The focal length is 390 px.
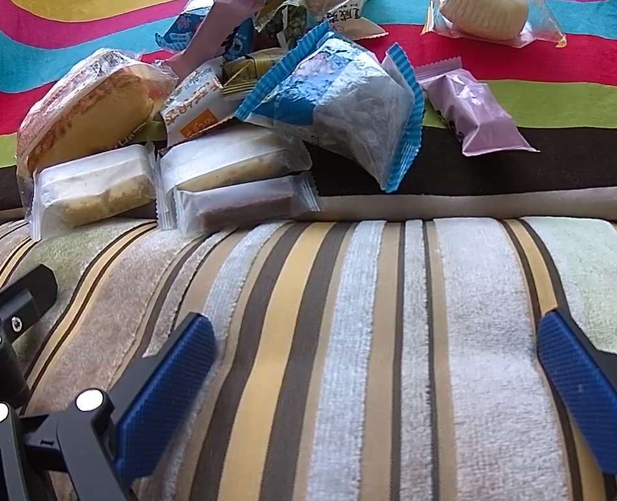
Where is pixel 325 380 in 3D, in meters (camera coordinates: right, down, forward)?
(0.003, 0.034, 0.097)

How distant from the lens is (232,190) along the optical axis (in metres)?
0.177

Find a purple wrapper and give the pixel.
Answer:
[471, 108]

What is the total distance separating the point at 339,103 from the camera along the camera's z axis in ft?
0.550

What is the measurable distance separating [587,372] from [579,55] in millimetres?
256

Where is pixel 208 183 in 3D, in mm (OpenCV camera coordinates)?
(-48, -30, 179)

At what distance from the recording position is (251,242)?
154mm

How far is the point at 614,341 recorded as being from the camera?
0.296ft

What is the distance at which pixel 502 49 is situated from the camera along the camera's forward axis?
0.221m

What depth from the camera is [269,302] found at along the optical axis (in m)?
0.121

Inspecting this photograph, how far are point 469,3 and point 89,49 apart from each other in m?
0.373

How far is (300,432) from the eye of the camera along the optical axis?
3.45 inches

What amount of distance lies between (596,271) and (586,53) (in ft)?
0.676

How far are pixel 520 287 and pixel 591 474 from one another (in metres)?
0.066

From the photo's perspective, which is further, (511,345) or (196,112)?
(196,112)

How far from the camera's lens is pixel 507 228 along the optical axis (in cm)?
14.9

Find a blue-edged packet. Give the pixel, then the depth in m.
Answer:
(341, 101), 0.167 m

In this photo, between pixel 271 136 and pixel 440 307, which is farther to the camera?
pixel 271 136

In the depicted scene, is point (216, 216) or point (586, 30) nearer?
point (216, 216)
